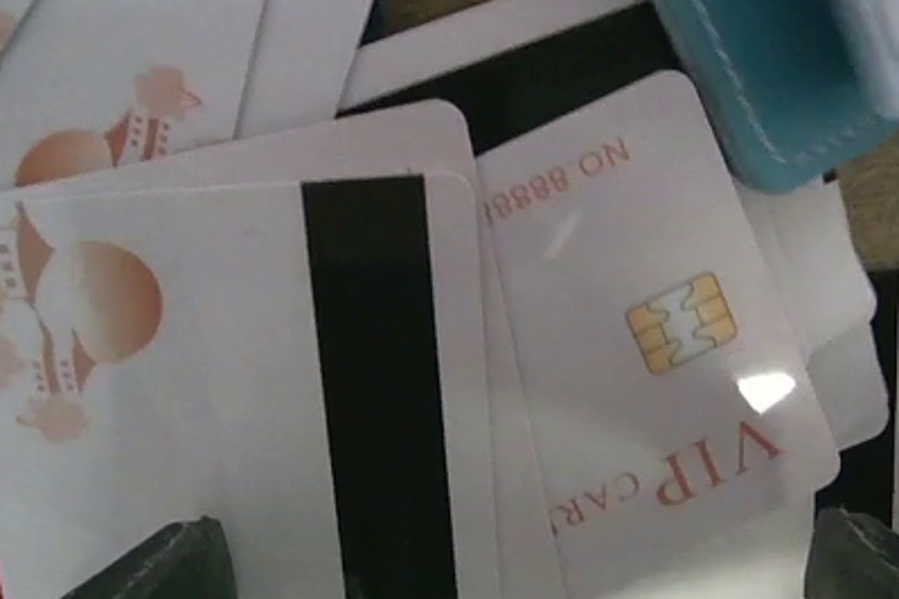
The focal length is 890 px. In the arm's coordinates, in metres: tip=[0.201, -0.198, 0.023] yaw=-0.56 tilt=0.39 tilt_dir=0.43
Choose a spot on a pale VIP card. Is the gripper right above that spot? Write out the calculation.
Pale VIP card: pixel (679, 426)
Spot straight below the gripper: (504, 533)
Error right in the image ≈ 0.021 m
Error up in the image ≈ 0.011 m
Image right, in the arm's axes = (cos(yaw), sin(yaw)) = (cos(-0.56), sin(-0.56)) = (0.847, -0.531)
Image up, in the arm's axes = (-sin(yaw), cos(yaw)) = (0.531, 0.847)
Move = error right * image right + error up * image up = 0.021 * (0.847, -0.531) + 0.011 * (0.531, 0.847) = (0.024, -0.002) m
Goal = tip + move = (0.201, -0.198) + (0.024, -0.002) = (0.225, -0.200) m
Distance to move = sqrt(0.024^2 + (-0.002)^2) = 0.024 m
Lined up (within 0.02 m)? 0.024 >= 0.02, so no
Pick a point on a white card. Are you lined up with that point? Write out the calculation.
White card: pixel (129, 61)
Spot straight below the gripper: (504, 533)
Error right in the image ≈ -0.039 m
Error up in the image ≈ 0.055 m
Image right, in the arm's axes = (cos(yaw), sin(yaw)) = (cos(-0.56), sin(-0.56)) = (0.847, -0.531)
Image up, in the arm's axes = (-sin(yaw), cos(yaw)) = (0.531, 0.847)
Move = error right * image right + error up * image up = -0.039 * (0.847, -0.531) + 0.055 * (0.531, 0.847) = (-0.004, 0.067) m
Goal = tip + move = (0.201, -0.198) + (-0.004, 0.067) = (0.197, -0.131) m
Distance to move = sqrt((-0.004)^2 + 0.067^2) = 0.067 m
Lined up (within 0.02 m)? 0.067 >= 0.02, so no
